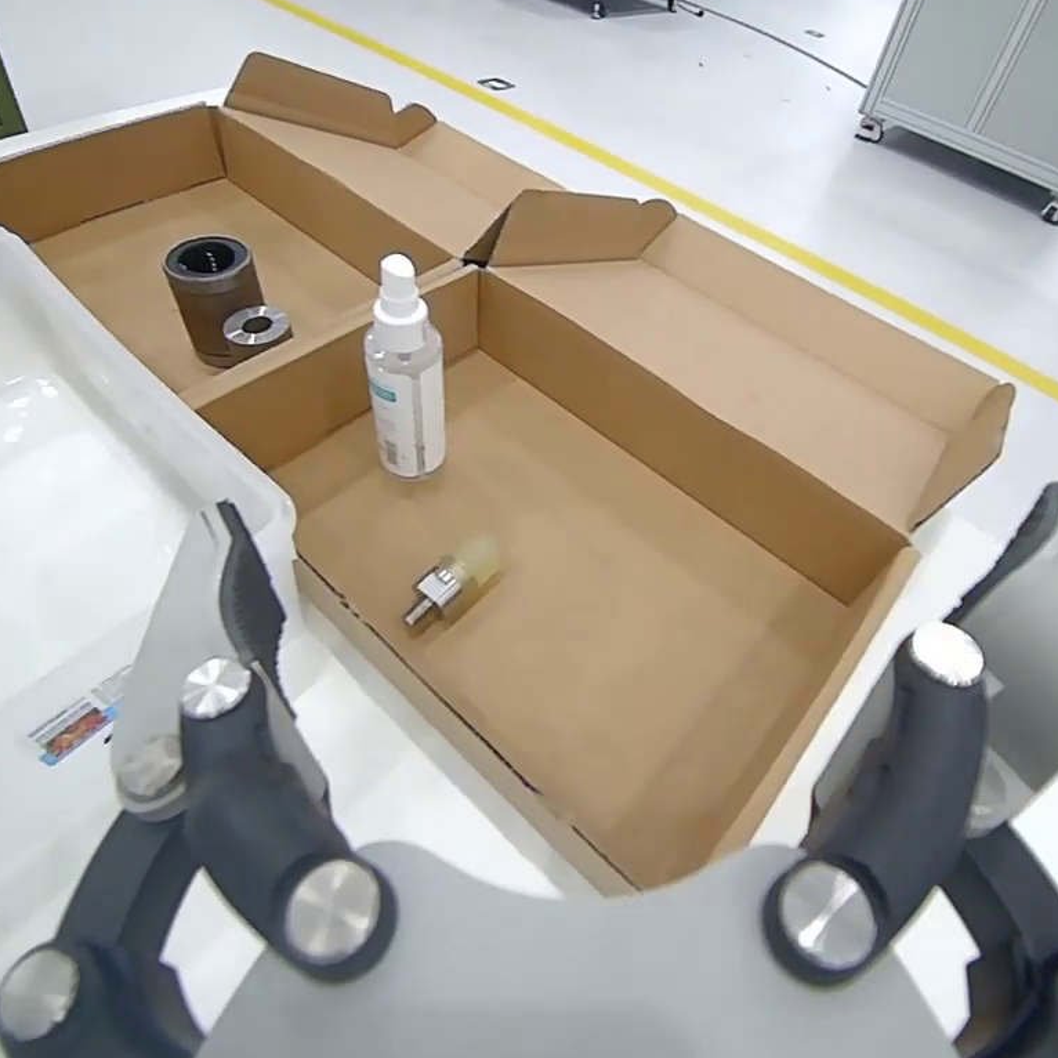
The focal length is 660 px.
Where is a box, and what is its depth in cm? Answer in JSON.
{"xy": [703, 457], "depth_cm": 39.9}
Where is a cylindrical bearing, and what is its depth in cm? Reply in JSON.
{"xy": [212, 275], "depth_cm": 38.7}
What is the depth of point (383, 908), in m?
0.056
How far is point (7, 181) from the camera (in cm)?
46.0
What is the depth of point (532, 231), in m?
0.460
